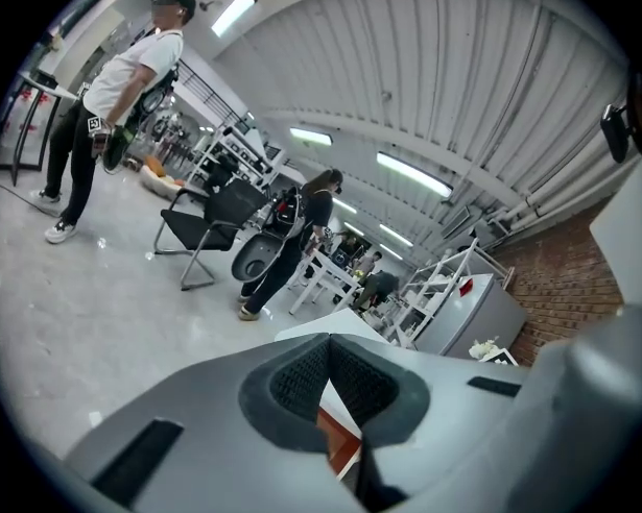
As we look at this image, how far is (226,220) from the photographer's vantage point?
4.024 feet

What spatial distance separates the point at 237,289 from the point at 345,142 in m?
3.27

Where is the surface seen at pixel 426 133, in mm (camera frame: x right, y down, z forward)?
(1355, -1607, 1504)

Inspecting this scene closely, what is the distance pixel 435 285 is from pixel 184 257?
124.03 inches

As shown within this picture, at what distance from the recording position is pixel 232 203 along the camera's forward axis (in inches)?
50.03

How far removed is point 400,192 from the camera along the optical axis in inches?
125.50

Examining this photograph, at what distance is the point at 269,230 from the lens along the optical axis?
1.26 meters

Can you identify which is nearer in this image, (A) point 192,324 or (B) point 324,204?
(A) point 192,324

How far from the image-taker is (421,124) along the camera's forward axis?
143.0 cm

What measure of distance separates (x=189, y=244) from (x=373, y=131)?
2636 mm

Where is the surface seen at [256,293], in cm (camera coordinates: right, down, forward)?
(-55.6, 31.7, 129.0)

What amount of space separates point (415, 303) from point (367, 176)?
118.53 inches

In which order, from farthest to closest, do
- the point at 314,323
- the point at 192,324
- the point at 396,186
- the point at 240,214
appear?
the point at 396,186
the point at 240,214
the point at 192,324
the point at 314,323

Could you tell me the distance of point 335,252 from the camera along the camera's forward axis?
7.717 ft

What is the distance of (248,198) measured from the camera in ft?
4.32

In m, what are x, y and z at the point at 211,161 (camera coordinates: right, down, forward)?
(-2.667, -2.305, 3.070)

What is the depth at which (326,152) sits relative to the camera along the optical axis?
11.859 ft

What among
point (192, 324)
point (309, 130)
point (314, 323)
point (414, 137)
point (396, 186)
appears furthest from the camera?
point (396, 186)

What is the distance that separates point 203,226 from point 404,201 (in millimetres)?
3893

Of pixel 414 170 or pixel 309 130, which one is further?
pixel 309 130

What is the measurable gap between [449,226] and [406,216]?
1390 millimetres

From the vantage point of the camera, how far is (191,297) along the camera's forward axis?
101.4cm
